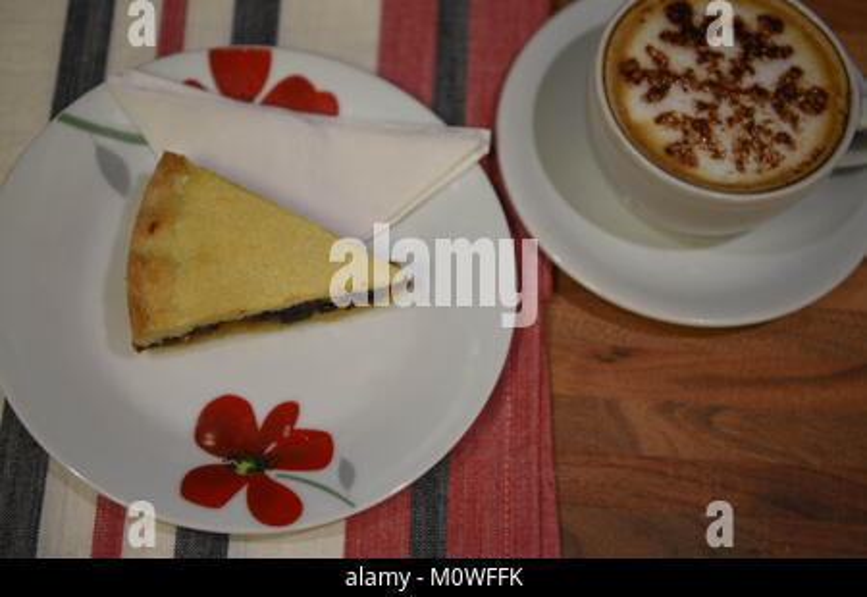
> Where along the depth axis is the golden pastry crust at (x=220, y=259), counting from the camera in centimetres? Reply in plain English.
The depth of the golden pastry crust at (x=220, y=259) is 44.2 centimetres.
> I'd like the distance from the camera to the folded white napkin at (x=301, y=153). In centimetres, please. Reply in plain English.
Looking through the camera, the folded white napkin at (x=301, y=153) is about 45.3 centimetres away.
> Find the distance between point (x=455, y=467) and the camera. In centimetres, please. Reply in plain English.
The distance between the lens and point (x=455, y=467) is 43.9 centimetres.
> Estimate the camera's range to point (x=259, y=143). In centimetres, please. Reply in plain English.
The distance from the camera to point (x=259, y=143) is 45.4 centimetres.
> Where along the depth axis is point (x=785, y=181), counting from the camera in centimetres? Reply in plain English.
Point (x=785, y=181) appears at a camera distance of 40.6 centimetres.
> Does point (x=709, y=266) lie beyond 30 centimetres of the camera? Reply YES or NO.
YES
